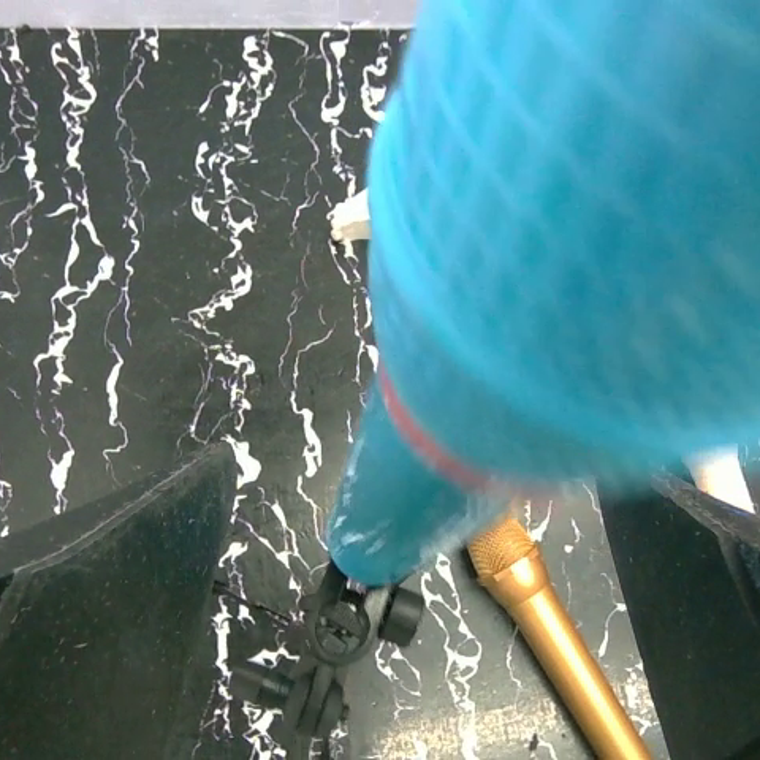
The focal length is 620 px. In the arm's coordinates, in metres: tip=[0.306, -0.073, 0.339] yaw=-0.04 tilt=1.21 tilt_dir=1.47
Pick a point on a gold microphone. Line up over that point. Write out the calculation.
Gold microphone: at (507, 561)
Where the gripper would land: (353, 554)
Gap right in the image ≈ 0.102 m
Gap up in the image ≈ -0.006 m
Image right, in the arm's axes = (cos(yaw), sin(yaw)) = (cos(-0.04), sin(-0.04)) = (0.999, -0.040)
Image up, in the arm's axes = (-sin(yaw), cos(yaw)) = (0.040, 0.999)
Move = gap right × image right + gap up × image up = 0.102 × (0.999, -0.040) + (-0.006) × (0.040, 0.999) = (0.102, -0.010) m
New position = tip + move = (0.306, -0.073) + (0.102, -0.010) = (0.408, -0.083) m
Length of the move = √(0.102² + (-0.010)²) = 0.102 m
Lined up before the move (within 0.02 m)? 0.102 ≥ 0.02, so no
